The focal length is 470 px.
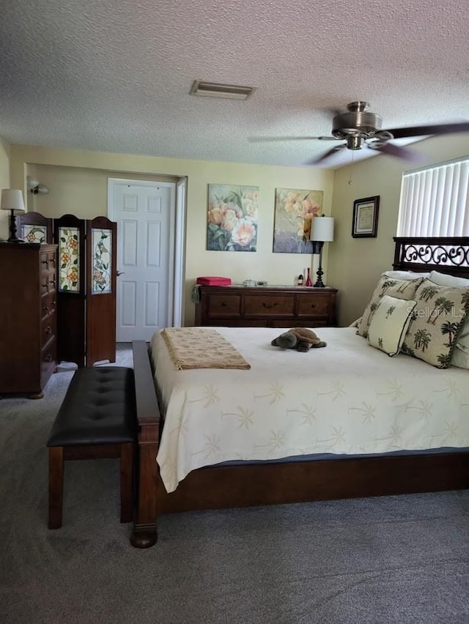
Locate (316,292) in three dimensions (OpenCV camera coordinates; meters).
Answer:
(0.93, -0.22, 5.31)

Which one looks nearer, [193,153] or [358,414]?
[358,414]

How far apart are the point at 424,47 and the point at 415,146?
6.63ft

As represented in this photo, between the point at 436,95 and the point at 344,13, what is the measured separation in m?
1.26

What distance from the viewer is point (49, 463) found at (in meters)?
2.06

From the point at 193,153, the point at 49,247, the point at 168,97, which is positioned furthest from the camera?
the point at 193,153

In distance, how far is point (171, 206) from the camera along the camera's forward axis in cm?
596

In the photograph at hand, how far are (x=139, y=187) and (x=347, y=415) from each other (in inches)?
174

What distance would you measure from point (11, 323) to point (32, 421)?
0.83 metres

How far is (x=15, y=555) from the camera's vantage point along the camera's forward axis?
6.49 ft

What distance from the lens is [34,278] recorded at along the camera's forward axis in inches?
146

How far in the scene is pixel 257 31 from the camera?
2.12 meters

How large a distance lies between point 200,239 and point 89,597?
4185 mm

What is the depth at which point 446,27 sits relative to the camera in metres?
2.01

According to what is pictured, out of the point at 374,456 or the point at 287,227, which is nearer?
the point at 374,456

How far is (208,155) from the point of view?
5.05 m

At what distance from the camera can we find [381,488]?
248 cm

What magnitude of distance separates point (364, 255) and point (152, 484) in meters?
3.64

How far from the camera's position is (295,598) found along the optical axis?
1.80 meters

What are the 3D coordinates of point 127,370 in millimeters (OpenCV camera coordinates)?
(-695, 377, 3023)

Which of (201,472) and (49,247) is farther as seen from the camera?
(49,247)

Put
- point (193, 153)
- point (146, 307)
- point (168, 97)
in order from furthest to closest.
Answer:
1. point (146, 307)
2. point (193, 153)
3. point (168, 97)

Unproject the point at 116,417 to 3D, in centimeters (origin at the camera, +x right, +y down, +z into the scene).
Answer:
(-57, 51, 225)
